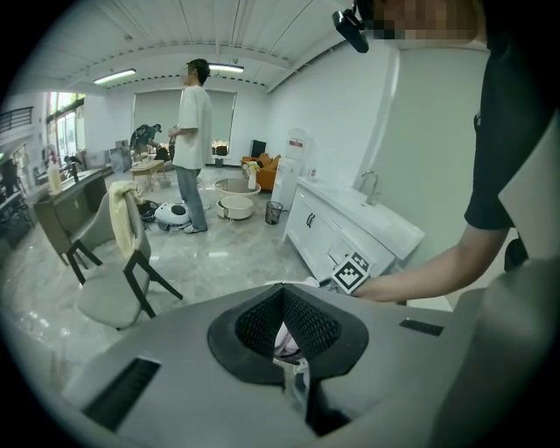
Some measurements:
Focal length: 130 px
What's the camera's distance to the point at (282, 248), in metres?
1.552 m

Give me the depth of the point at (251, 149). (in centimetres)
398.6 cm

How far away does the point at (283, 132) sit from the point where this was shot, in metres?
2.719 m

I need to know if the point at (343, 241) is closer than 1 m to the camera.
Yes

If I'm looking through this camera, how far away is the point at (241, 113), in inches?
147.0 in

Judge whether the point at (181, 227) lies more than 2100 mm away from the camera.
No

